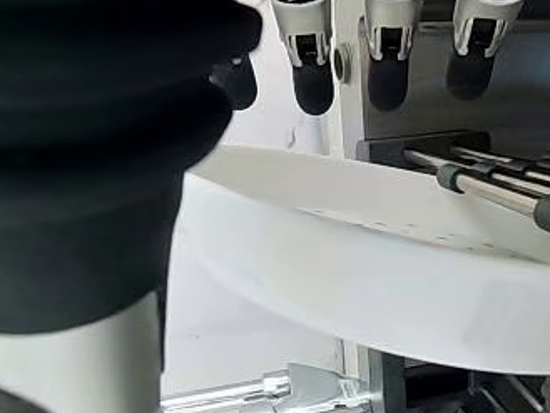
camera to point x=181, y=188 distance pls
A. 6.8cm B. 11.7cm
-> A. 6.8cm
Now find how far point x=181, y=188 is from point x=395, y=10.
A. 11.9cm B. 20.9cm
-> A. 11.9cm
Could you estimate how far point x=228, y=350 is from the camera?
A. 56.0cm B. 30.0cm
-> A. 56.0cm
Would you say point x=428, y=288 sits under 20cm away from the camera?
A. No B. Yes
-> B. Yes
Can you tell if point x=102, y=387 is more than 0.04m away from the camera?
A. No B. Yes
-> B. Yes
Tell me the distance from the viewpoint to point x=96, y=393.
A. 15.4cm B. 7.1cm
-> B. 7.1cm
